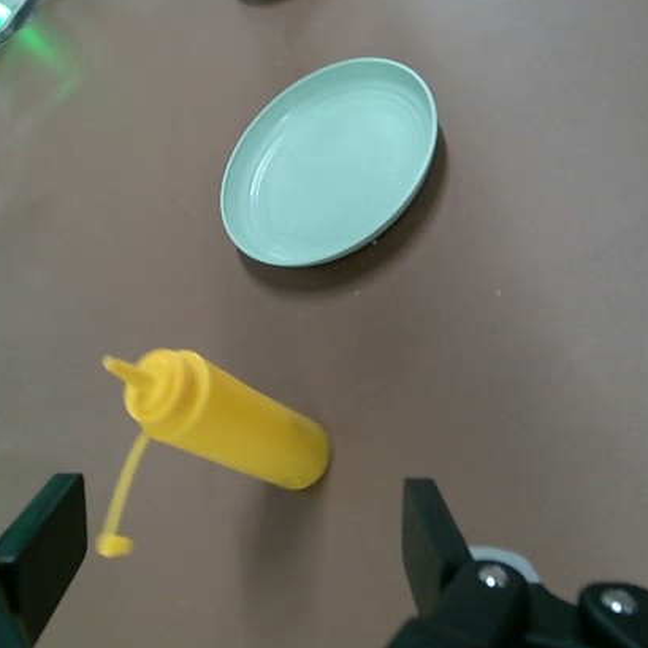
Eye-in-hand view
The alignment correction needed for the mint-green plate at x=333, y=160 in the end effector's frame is 5.1 cm to the right and 11.3 cm up.
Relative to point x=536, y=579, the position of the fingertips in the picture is higher.
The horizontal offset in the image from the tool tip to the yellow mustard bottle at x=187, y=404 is 3.7 cm to the left.
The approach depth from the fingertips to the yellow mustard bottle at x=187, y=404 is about 13.5 cm.
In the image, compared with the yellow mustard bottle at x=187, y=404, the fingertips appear lower.
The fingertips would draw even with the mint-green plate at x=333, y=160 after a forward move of 36.6 cm.
